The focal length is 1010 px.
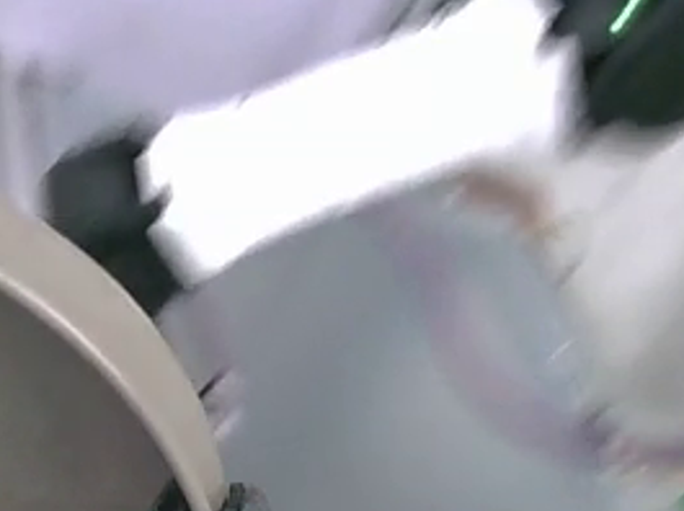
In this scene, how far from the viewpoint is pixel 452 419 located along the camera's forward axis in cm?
77.7

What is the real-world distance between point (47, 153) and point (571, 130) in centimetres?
40.7

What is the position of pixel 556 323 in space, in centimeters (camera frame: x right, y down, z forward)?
(20.2, 6.7, 97.9)

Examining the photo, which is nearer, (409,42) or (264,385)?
(409,42)

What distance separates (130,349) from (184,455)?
0.014 m

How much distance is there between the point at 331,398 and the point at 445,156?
0.907 feet

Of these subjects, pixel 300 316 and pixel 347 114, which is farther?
pixel 300 316

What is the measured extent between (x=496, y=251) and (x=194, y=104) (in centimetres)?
34.5

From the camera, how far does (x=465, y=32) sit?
479 mm

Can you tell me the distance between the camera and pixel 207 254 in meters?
0.490

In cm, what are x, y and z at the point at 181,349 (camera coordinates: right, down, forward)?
(-10.7, 6.3, 66.4)

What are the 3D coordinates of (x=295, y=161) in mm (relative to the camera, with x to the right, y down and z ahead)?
(-22, -43, 479)

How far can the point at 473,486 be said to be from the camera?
73.3 centimetres

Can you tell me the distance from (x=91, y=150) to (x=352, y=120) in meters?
0.136

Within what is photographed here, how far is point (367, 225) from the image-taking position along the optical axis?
91.3 cm

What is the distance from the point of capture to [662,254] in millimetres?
1358

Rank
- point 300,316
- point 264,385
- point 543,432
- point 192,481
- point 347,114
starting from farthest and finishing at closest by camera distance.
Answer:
1. point 543,432
2. point 300,316
3. point 264,385
4. point 347,114
5. point 192,481

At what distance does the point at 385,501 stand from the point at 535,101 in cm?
31.2

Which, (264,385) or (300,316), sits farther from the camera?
(300,316)

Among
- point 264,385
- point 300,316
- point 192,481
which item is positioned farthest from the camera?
point 300,316

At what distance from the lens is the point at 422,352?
2.690 ft

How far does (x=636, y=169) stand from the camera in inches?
48.48

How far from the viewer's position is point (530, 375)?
34.91 inches
